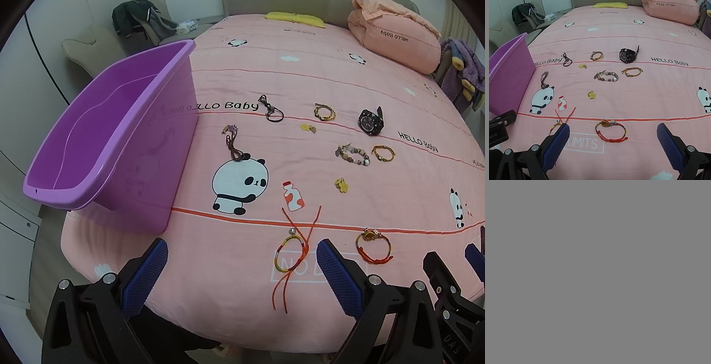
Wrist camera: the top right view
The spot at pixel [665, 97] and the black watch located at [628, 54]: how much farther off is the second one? Around 4.1 inches.
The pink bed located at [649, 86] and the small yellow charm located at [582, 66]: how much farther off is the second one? Around 3.7 inches.
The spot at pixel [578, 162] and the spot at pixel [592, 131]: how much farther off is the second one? Around 1.8 inches.
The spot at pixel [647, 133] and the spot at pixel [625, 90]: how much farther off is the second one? Around 3.6 inches.
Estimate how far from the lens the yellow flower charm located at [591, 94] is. Around 12.9 inches.
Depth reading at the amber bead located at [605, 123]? Around 10.1 inches.
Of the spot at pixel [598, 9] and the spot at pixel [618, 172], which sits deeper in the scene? The spot at pixel [598, 9].
